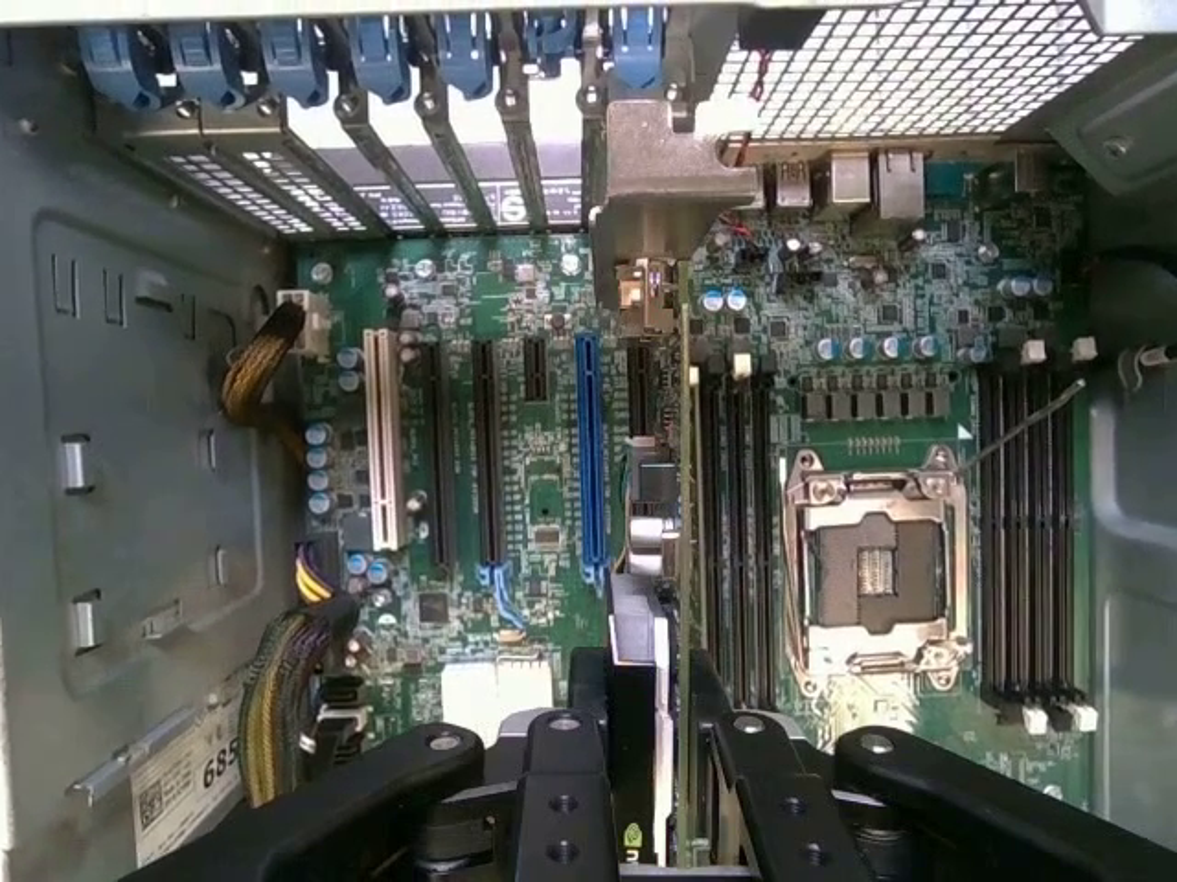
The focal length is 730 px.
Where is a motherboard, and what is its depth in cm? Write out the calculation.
Pixel: (865, 368)
Endpoints: (308, 483), (1085, 483)
Apparent size = 1085 - 308 = 777 px
True size ≈ 31.7 cm
Distance = focal length * true size / apparent size = 730 * 31.7 / 777 = 29.8 cm
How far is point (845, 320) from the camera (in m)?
0.292
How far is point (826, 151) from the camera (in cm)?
26.2
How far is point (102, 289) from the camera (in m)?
0.184
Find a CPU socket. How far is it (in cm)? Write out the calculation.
Pixel: (876, 541)
Endpoints: (874, 473), (879, 671)
Apparent size = sqrt((879 - 874)^2 + (671 - 473)^2) = 198 px
True size ≈ 8.2 cm
Distance = focal length * true size / apparent size = 730 * 8.2 / 198 = 30.2 cm
